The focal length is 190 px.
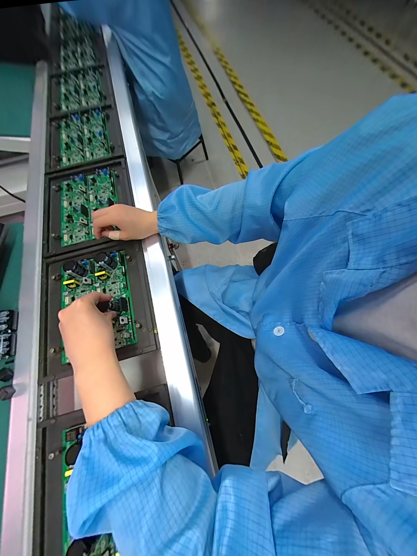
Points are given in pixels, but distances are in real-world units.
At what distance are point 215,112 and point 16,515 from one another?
2.559 metres

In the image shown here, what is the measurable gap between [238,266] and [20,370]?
1.881ft

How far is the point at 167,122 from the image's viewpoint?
110.9 cm

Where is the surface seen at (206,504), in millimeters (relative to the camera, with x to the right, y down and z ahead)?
(-2, 230, 193)

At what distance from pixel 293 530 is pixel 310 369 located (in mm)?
138

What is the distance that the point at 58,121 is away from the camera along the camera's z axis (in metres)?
0.627

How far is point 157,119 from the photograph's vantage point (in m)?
1.076

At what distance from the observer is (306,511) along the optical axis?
7.17 inches

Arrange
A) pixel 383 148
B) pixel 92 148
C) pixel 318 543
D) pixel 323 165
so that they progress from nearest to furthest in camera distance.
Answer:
pixel 318 543, pixel 383 148, pixel 323 165, pixel 92 148

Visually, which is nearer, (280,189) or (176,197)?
(280,189)

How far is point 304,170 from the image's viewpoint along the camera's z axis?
0.298m

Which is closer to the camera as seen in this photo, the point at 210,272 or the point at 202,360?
the point at 210,272

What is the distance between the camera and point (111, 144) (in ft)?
1.894

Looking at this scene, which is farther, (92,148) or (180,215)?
(92,148)

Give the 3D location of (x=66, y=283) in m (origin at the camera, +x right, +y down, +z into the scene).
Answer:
(-0.309, 0.013, 0.414)

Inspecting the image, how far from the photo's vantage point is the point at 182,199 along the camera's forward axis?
1.334ft

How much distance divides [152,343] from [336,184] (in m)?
0.393

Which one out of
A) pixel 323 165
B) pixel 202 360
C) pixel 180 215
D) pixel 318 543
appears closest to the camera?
pixel 318 543

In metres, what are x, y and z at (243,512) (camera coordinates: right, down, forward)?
(0.033, 0.218, 0.176)

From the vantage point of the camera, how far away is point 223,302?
0.542 meters

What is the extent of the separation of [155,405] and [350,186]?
1.233ft

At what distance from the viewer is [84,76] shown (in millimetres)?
707

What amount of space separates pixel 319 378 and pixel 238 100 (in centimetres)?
270.2
